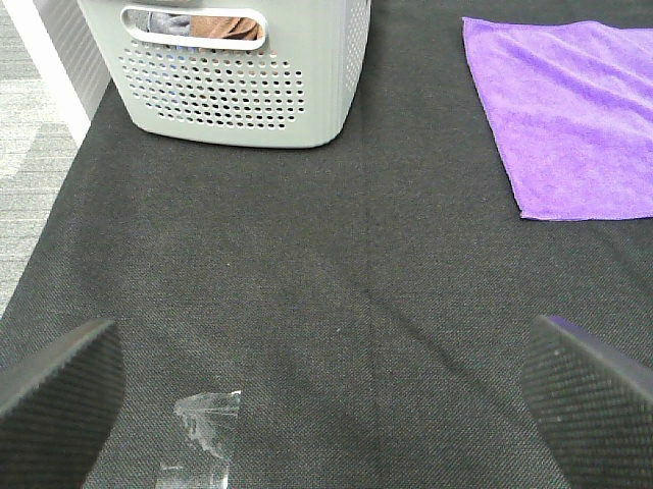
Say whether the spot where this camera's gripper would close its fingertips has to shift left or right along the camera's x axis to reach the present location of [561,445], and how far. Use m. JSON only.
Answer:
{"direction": "right", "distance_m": 0.050}

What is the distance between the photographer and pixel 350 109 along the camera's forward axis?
559 mm

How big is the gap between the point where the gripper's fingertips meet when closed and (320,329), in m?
0.273

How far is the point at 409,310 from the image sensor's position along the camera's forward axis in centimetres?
39.8

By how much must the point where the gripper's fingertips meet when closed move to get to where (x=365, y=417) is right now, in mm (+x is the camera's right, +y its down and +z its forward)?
(28, 102, 226)

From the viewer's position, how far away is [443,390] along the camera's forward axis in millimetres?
358

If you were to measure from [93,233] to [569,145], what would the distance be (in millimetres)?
468

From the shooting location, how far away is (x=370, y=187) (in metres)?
0.483

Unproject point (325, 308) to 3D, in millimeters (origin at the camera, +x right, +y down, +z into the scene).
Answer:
(1, 69, 400)

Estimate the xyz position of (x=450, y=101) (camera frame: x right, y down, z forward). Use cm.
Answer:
(14.1, -13.6, 56.6)

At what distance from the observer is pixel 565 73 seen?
58.5cm

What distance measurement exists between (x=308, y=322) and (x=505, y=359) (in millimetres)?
149

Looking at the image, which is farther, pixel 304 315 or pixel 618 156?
pixel 618 156

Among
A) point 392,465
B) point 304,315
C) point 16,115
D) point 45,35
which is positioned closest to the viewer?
point 392,465

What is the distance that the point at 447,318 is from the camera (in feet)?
1.294

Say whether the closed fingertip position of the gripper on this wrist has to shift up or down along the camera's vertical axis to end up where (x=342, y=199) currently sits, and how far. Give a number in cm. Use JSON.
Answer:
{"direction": "up", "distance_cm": 5.3}

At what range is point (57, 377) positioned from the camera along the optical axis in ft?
0.303

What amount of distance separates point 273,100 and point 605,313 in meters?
0.330

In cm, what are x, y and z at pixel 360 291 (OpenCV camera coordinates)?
(2.9, 5.7, 41.0)

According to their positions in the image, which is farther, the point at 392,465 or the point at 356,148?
the point at 356,148

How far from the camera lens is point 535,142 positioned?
0.520 m

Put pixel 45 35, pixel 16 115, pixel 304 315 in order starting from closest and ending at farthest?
pixel 304 315, pixel 45 35, pixel 16 115

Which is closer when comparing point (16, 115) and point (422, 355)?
point (422, 355)

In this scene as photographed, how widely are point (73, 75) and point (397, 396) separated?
0.465 metres

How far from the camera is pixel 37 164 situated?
1605mm

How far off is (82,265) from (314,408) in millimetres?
232

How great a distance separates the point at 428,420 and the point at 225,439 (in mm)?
136
